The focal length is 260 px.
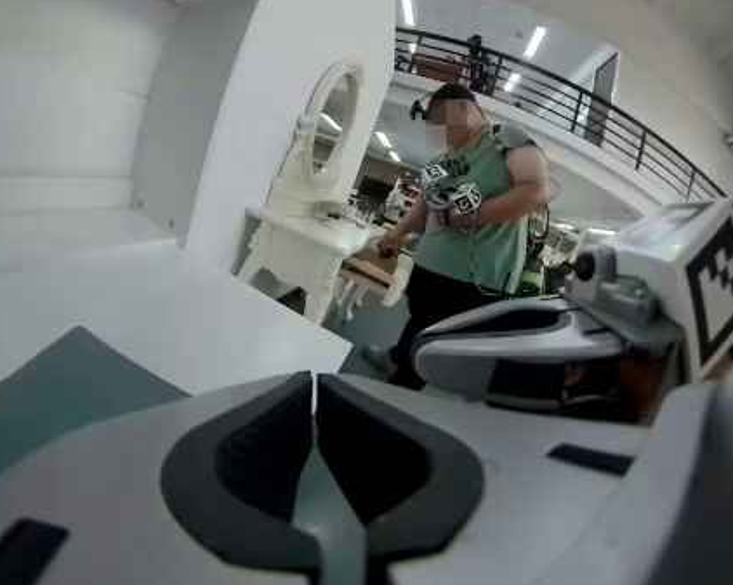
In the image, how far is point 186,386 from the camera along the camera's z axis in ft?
0.70

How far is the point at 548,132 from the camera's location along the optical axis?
318.9 centimetres

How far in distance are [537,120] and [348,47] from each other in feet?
11.98

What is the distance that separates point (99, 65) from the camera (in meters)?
0.21

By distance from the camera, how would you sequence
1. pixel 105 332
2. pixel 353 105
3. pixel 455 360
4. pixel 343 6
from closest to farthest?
pixel 455 360 < pixel 105 332 < pixel 343 6 < pixel 353 105

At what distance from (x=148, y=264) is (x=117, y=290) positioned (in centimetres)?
9.6

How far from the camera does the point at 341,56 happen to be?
98.6 cm

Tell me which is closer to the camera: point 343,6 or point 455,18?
point 343,6

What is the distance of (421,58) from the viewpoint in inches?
127.38

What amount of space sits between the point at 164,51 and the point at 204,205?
0.39 m

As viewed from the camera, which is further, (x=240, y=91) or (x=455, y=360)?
(x=240, y=91)

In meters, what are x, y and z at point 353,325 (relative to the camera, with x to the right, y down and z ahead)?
(-0.101, 0.267, 2.134)

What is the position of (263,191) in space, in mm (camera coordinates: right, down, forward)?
(-431, -423, 987)

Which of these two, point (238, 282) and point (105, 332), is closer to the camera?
point (105, 332)

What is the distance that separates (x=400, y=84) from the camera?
326.7 centimetres

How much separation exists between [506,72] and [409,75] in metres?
1.75

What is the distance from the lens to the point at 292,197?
1045 mm

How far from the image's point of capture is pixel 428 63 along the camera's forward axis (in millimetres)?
3246

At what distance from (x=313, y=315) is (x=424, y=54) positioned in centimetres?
456.5

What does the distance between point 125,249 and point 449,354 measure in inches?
19.02

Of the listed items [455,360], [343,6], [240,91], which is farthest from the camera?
[343,6]

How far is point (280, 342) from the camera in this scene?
0.34m

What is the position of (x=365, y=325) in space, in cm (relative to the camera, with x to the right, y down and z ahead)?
(-0.4, 27.5, 221.3)
